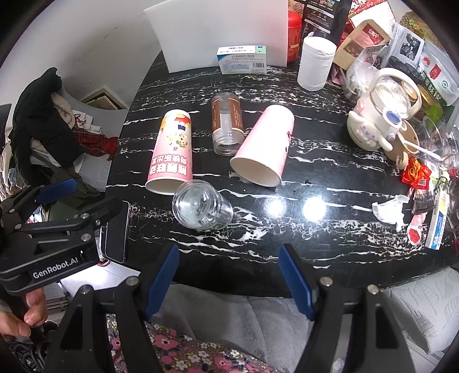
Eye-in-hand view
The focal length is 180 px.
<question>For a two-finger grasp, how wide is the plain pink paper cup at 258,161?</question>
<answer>7.2cm</answer>
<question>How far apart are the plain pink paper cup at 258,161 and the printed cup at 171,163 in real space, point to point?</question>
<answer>14.3cm</answer>
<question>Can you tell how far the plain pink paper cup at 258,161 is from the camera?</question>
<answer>24.3cm</answer>
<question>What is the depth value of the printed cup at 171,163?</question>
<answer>27.9cm</answer>
